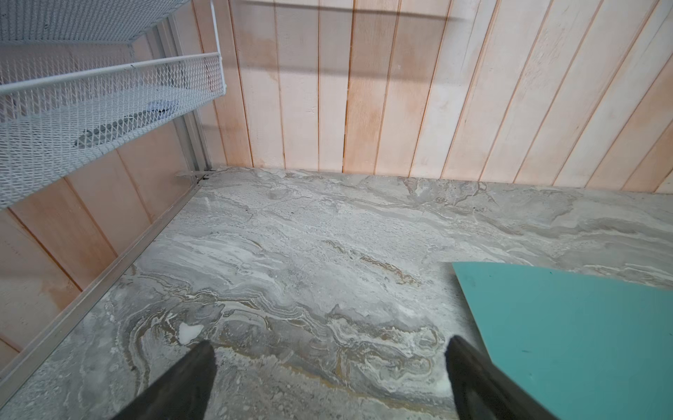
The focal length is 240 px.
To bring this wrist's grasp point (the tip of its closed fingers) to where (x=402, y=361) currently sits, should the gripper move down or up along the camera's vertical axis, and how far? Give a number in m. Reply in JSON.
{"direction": "down", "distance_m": 0.063}

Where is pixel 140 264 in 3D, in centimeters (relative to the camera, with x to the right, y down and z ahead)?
(-21.3, 5.1, 26.5)

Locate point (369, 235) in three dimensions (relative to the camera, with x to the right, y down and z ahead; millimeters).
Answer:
(53, 25, 314)

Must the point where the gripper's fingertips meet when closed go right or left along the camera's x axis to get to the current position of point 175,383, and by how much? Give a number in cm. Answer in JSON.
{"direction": "left", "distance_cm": 4.6}

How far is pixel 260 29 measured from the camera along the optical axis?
36.8 centimetres

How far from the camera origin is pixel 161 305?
22.8cm

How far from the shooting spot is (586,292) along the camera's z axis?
24.6 cm

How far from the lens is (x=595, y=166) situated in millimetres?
452

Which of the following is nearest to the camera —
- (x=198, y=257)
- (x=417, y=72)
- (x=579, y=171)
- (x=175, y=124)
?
(x=198, y=257)

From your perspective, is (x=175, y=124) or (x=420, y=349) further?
(x=175, y=124)

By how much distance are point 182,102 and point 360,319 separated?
0.994 feet

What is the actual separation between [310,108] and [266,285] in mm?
307

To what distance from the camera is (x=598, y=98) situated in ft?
1.290

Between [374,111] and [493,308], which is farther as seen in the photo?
[374,111]

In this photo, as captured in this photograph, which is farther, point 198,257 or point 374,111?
point 374,111

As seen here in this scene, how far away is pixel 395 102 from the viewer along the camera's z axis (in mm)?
411

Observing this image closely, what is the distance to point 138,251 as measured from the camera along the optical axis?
0.286 metres

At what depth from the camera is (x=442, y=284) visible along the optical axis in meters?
0.259

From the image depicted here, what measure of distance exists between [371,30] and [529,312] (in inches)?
15.68

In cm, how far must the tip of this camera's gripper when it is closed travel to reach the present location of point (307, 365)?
11.8

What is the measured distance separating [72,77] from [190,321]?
7.40 inches

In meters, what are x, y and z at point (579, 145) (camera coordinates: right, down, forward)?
(0.460, -0.122, 0.433)

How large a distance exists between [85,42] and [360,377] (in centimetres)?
41.5

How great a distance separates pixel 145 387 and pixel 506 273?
13.49 inches

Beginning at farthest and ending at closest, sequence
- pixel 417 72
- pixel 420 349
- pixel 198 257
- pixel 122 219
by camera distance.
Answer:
pixel 417 72
pixel 122 219
pixel 198 257
pixel 420 349

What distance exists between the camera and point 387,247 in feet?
0.980

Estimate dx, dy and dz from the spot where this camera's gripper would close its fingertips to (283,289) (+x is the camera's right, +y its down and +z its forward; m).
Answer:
(-0.047, 0.021, 0.151)
